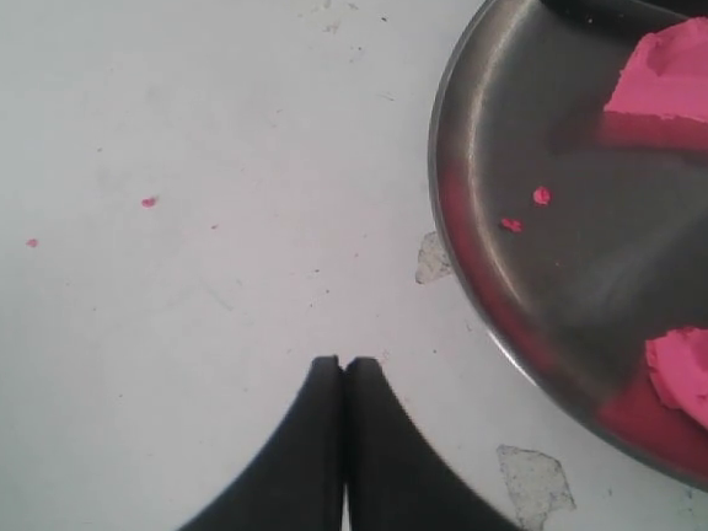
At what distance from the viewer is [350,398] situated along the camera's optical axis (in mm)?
98

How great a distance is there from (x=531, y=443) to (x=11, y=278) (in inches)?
9.64

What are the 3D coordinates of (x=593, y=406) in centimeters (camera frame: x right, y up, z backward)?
(8.2, -4.8, -21.5)

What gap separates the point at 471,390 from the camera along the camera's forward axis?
0.236 meters

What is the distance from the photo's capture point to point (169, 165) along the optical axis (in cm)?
29.4

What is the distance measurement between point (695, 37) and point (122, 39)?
0.276m

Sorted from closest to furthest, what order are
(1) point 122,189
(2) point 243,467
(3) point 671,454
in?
1. (3) point 671,454
2. (2) point 243,467
3. (1) point 122,189

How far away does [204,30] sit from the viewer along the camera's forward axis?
31.8 centimetres

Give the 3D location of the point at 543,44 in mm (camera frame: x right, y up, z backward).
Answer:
(86, 100, -274)

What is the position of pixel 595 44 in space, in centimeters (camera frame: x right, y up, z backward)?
(10.8, 9.9, -27.1)

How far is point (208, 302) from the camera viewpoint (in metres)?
0.267

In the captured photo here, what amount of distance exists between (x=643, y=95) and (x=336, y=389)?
0.219 meters

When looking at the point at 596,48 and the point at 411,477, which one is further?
the point at 596,48

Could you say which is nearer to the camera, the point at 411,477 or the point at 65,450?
the point at 411,477

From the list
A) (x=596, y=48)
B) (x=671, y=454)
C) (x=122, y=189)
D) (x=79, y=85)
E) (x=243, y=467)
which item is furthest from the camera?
(x=79, y=85)

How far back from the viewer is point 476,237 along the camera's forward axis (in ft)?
0.813

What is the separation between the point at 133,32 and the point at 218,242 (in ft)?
0.462

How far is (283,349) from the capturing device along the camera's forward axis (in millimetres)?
254

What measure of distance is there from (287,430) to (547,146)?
0.208 metres

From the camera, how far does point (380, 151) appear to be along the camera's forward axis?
0.276m

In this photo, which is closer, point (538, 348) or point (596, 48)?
point (538, 348)

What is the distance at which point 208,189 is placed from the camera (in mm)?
286

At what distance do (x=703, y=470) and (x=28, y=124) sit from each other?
34.1 cm
